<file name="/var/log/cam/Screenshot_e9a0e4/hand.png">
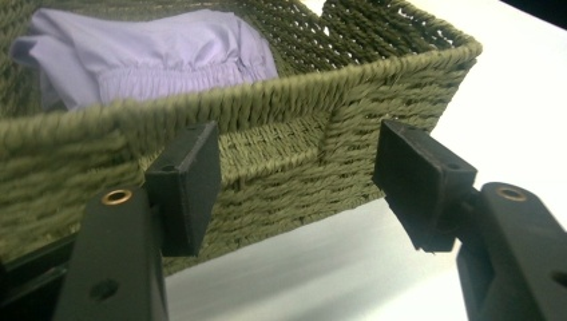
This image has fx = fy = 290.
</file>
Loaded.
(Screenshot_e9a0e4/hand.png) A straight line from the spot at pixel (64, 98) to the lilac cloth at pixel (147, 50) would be 2.7 inches long.
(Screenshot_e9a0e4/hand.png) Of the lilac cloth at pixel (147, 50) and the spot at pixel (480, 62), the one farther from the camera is the spot at pixel (480, 62).
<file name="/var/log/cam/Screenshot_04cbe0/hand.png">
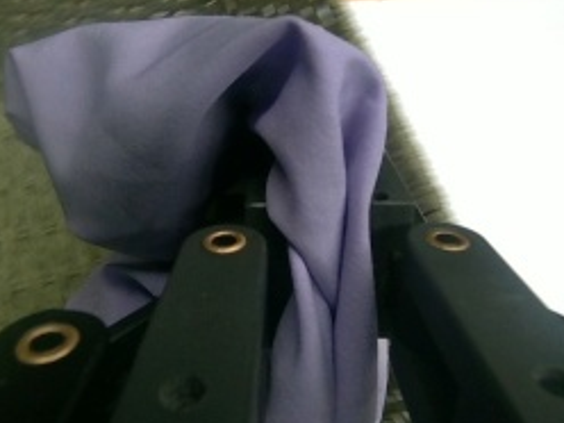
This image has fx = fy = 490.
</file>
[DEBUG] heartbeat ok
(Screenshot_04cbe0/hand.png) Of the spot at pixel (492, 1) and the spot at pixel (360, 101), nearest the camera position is the spot at pixel (360, 101).
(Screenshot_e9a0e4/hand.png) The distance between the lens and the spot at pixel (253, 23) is 15.6 inches.
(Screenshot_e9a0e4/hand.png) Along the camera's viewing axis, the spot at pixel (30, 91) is 9.6 inches out.
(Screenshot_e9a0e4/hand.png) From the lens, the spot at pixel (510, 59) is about 16.5 inches away.
